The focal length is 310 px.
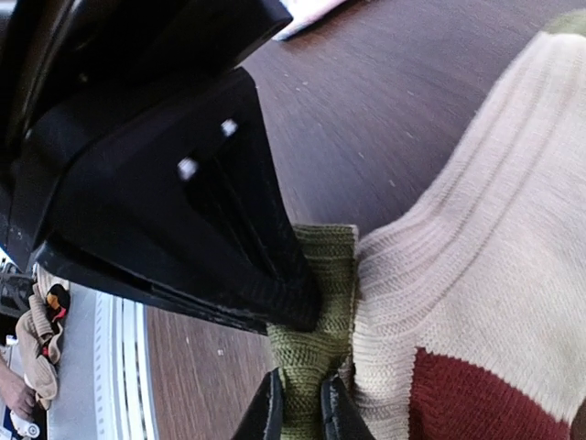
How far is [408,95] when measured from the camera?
4.88 inches

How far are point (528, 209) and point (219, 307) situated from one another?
0.091 m

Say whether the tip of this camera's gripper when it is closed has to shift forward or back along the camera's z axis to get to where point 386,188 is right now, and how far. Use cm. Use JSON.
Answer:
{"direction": "forward", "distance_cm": 2.3}

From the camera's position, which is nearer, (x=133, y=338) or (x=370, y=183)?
(x=370, y=183)

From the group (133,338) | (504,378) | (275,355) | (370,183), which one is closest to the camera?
(504,378)

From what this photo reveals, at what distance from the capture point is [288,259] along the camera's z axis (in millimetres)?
86

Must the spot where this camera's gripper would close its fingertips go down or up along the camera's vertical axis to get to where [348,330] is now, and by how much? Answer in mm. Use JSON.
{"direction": "up", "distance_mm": 21}

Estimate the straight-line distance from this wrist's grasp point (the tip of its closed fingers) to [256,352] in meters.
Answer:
0.040

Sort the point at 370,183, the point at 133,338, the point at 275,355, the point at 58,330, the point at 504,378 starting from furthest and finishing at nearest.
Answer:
1. the point at 58,330
2. the point at 133,338
3. the point at 370,183
4. the point at 275,355
5. the point at 504,378

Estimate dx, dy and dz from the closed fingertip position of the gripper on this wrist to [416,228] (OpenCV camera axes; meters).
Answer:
(0.037, -0.051, 0.005)

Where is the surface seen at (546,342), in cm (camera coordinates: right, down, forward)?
(6.6, 3.3, 5.9)

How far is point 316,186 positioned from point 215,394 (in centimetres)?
11.3

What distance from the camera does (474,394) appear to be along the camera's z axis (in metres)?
0.065

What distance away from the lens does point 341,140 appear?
5.54 inches

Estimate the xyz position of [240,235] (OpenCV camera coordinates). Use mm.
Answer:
(-16, 5, 86)

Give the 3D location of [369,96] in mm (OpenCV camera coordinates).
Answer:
(35, -58, 139)

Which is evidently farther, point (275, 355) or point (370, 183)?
point (370, 183)

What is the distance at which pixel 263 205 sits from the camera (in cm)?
8.6

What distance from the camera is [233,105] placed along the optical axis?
0.239 ft

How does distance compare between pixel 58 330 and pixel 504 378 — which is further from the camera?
pixel 58 330

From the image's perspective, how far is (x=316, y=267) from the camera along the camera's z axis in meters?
0.096

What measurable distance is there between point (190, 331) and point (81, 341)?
11.22 inches

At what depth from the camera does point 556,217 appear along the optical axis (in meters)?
0.068

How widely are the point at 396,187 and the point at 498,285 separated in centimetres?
5.3

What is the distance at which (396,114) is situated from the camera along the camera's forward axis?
12.5 cm

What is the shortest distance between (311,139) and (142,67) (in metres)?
0.115

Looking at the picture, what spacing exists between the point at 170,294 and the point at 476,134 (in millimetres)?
109
